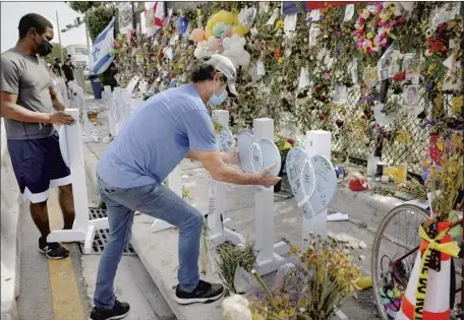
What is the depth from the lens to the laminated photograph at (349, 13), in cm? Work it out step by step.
Opposite edges: (350, 4), (347, 21)
Physical size across the view ≈ 20.2 cm
Size in the image = √((350 - 347)² + (21 - 4)²) = 17 px
Focal length ≈ 400 px
Depth = focal length · physical size / size in the image = 400 · 20.2 / 17 = 475.3 cm
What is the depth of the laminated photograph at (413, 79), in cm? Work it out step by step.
Opposite edges: (405, 79), (419, 79)
Physical size across the view ≈ 14.4 cm
Size in the image = 419 - 405 = 14 px
Depth = focal length · physical size / size in the image = 400 · 14.4 / 14 = 411.4 cm
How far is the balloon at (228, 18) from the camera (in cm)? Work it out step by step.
Opposite edges: (229, 11), (229, 24)
Physical size across the view ≈ 19.7 cm
Size in the image = 24 - 11 = 13 px
Depth = focal length · physical size / size in the image = 400 · 19.7 / 13 = 606.2 cm
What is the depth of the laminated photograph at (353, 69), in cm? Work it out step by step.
Opposite edges: (353, 59), (354, 84)
Physical size across the view ≈ 29.9 cm
Size in the image = √((354 - 353)² + (84 - 59)²) = 25 px
Depth = focal length · physical size / size in the image = 400 · 29.9 / 25 = 478.4 cm
